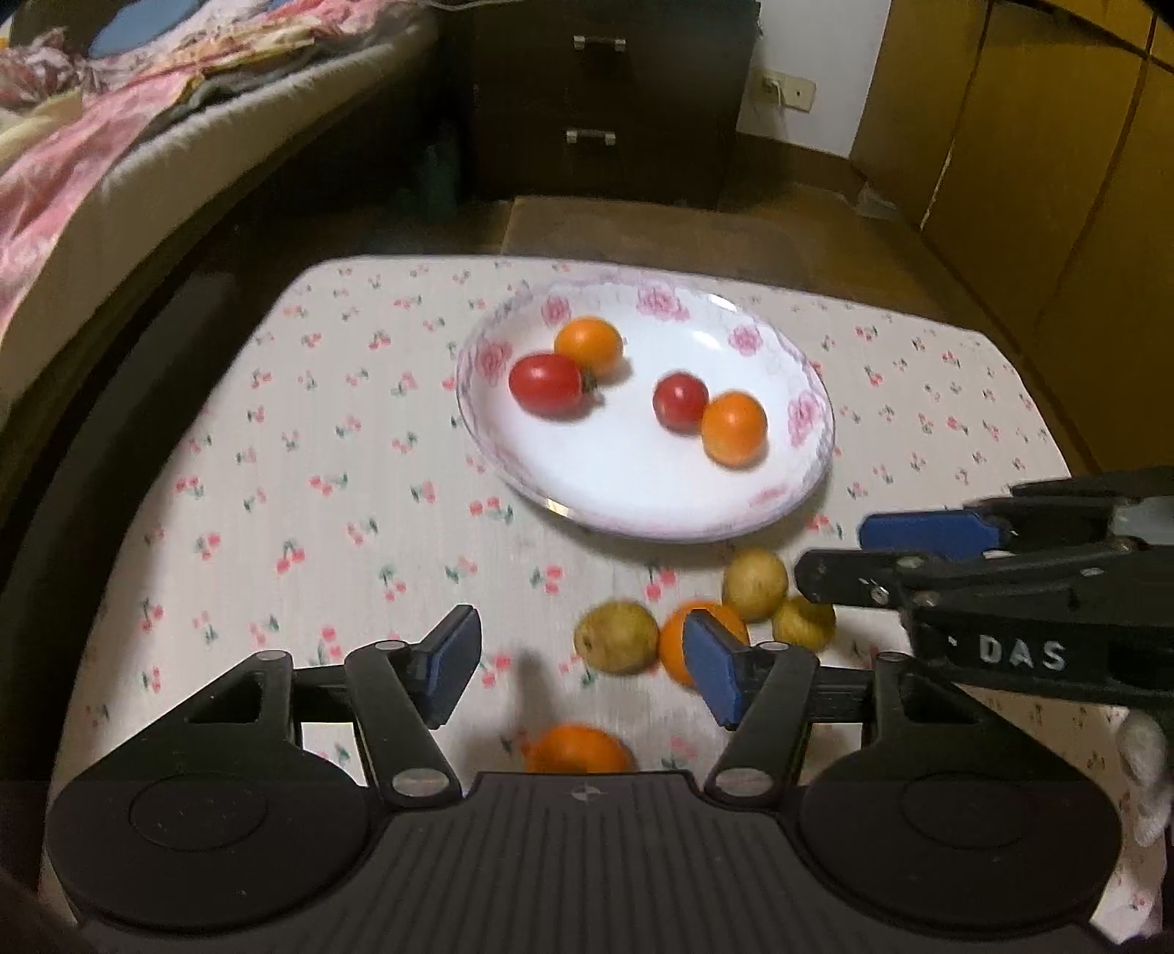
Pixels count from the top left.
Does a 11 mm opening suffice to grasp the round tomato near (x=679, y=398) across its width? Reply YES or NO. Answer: NO
